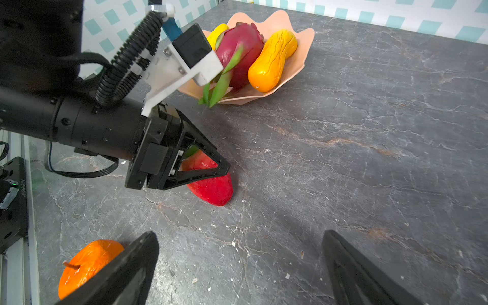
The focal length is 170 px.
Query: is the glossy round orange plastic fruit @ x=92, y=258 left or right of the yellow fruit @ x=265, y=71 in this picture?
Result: Left.
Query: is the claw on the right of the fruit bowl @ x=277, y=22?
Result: No.
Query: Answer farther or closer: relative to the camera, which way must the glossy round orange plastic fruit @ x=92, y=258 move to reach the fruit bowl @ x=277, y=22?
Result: Farther.
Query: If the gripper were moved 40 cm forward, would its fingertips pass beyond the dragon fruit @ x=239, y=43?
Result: Yes.
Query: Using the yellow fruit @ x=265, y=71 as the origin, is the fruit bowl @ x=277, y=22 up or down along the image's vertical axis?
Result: Up.
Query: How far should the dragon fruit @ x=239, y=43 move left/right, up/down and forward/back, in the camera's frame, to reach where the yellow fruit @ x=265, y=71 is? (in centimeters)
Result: 3.7 cm right, 5.0 cm down and 2.2 cm back.
